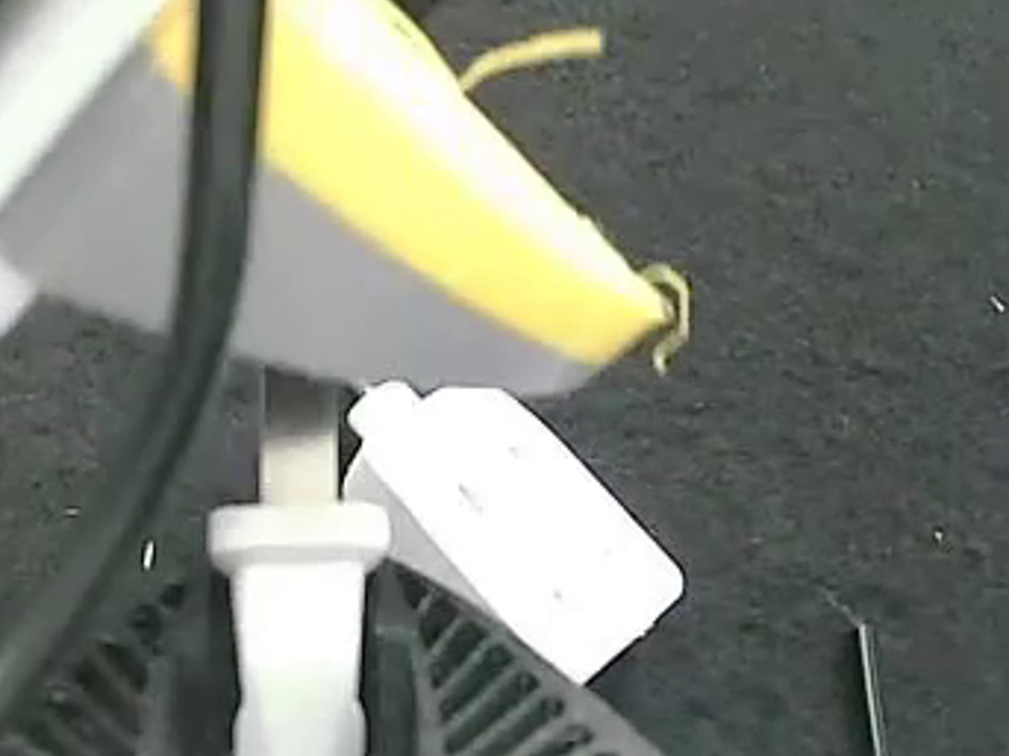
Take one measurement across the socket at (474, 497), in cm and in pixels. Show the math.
True size ≈ 5.5 cm
Edge pixels: (361, 396), (633, 640)
Apparent size = √((633 - 361)² + (640 - 396)²) = 365 px
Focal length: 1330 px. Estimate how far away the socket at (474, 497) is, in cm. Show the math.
Distance = focal length · true size / apparent size = 1330 · 5.5 / 365 = 20.0 cm
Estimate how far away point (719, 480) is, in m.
0.235
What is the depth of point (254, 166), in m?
0.091
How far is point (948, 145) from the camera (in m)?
0.297
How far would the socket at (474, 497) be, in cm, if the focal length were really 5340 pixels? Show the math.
Distance = focal length · true size / apparent size = 5340 · 5.5 / 365 = 80.5 cm
